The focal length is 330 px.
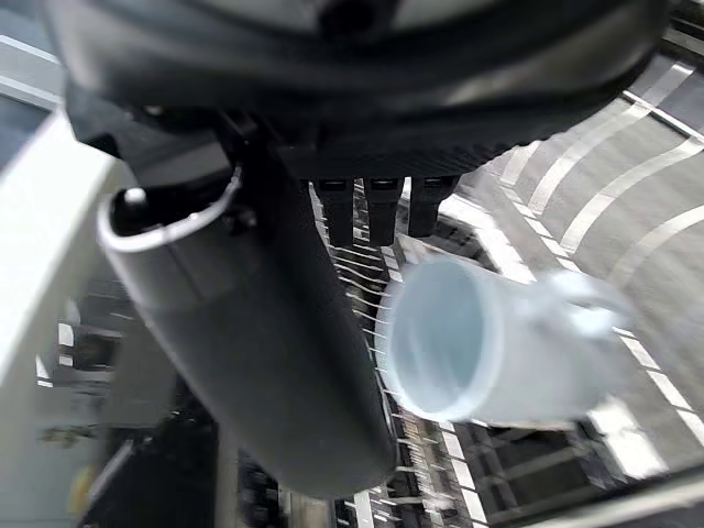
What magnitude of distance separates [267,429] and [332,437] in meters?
0.01

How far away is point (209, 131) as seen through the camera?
0.154 feet

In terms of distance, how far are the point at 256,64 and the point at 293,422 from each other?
2.34 inches

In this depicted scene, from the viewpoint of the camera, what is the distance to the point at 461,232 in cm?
53.0

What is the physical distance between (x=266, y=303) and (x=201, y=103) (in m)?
0.03

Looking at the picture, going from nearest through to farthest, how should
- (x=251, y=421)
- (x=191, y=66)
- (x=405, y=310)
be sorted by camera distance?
(x=191, y=66) → (x=251, y=421) → (x=405, y=310)

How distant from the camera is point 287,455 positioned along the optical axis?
6.8 cm

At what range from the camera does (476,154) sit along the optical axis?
0.236 ft

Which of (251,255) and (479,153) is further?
(479,153)

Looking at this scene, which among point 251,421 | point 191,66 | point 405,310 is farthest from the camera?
point 405,310

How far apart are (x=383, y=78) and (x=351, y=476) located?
8.2 cm

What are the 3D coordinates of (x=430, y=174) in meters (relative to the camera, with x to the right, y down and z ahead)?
(0.019, -0.024, 0.083)

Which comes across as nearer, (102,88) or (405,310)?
(102,88)

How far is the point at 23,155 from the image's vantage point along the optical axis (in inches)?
10.47

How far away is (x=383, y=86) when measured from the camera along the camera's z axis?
46 millimetres

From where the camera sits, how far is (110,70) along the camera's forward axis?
40mm

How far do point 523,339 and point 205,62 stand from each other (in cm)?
15.3

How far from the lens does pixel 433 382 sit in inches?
6.74

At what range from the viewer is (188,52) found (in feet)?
0.13

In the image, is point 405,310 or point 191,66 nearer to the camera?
point 191,66

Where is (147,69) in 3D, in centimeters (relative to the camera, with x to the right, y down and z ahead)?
(-2.6, -2.5, 4.0)

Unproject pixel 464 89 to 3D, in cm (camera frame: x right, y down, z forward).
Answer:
(1.5, -2.6, 4.7)
